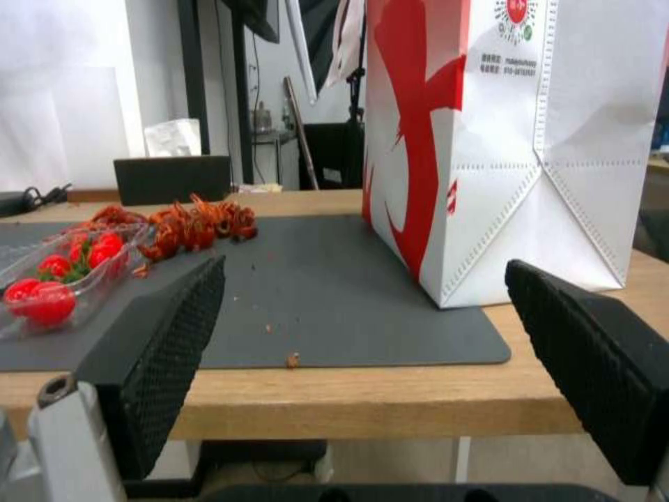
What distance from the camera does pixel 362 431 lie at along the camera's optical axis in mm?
218

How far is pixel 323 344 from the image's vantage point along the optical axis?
0.876ft

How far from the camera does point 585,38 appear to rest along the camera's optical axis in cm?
27.8

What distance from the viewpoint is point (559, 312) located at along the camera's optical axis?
0.093 metres

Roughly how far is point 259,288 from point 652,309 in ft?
1.203

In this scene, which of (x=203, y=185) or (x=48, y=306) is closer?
(x=48, y=306)

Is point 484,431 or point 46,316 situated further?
point 46,316

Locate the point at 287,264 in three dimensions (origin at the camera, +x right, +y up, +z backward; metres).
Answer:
(-0.060, -0.012, -0.412)

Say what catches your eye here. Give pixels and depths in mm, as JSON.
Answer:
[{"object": "takeout bag", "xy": [515, 140], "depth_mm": 285}]

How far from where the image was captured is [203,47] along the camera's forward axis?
104.1cm

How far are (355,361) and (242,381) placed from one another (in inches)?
3.18

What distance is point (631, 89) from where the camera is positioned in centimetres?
29.3

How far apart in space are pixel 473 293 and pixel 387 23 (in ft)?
0.766

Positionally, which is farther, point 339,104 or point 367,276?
point 339,104

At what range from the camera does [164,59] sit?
900 millimetres

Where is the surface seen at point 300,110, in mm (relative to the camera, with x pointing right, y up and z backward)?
(-296, 866, -2763)

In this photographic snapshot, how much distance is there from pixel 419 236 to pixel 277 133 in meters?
1.743

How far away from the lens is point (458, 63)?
0.261 m
